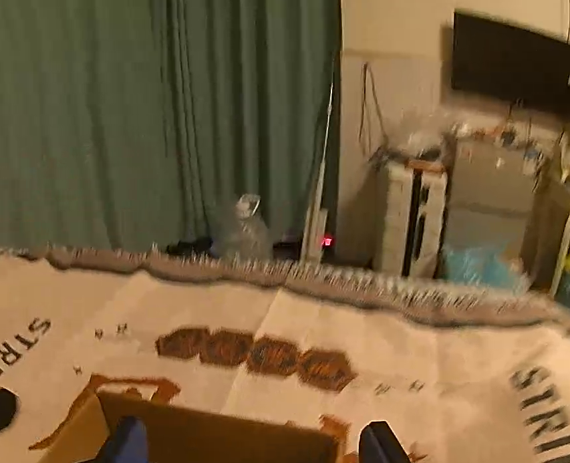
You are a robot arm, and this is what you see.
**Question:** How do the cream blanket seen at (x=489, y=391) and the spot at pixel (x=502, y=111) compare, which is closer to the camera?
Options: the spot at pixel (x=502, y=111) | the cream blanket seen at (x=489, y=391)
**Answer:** the cream blanket seen at (x=489, y=391)

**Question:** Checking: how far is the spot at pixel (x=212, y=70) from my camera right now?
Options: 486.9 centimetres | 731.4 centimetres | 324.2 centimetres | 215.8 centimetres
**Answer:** 215.8 centimetres

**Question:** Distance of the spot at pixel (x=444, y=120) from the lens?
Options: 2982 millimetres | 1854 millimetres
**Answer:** 1854 millimetres

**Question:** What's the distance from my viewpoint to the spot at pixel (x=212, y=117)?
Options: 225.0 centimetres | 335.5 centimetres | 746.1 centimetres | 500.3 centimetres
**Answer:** 225.0 centimetres

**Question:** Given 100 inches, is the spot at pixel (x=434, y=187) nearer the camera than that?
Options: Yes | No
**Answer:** Yes

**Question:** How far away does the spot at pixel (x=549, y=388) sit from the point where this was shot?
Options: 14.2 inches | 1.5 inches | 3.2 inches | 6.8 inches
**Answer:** 14.2 inches

